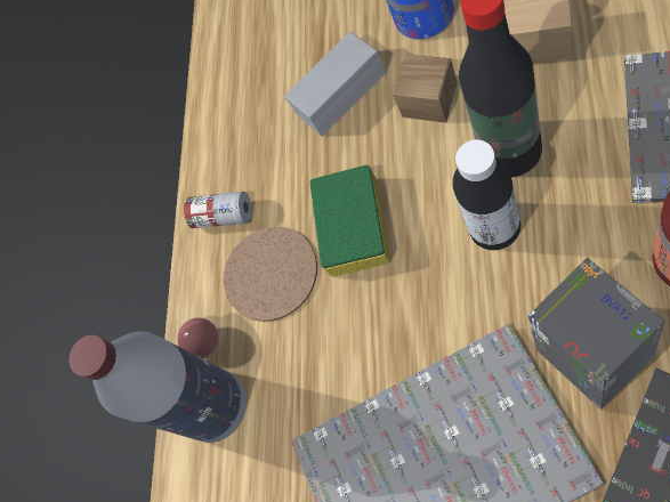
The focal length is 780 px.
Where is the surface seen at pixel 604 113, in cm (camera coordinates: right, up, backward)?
(25.7, 13.1, -73.8)

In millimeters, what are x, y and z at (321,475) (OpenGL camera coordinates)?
(-12, -196, -686)

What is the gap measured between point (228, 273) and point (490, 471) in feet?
1.051

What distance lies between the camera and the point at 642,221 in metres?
0.691

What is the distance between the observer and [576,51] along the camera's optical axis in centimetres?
76.9

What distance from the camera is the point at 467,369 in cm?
68.1

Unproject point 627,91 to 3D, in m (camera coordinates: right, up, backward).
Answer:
(0.276, 0.151, -0.729)

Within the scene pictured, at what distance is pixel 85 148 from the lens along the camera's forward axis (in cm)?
174.0

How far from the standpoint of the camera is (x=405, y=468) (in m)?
0.667

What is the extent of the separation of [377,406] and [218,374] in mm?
144

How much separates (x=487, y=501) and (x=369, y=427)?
0.118 meters

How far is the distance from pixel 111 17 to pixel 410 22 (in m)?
1.266

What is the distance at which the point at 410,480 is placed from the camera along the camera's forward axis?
662 mm

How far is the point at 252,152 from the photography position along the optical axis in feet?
2.758

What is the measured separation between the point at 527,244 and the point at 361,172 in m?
0.173

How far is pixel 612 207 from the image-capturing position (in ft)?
2.308

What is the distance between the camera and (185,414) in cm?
64.7
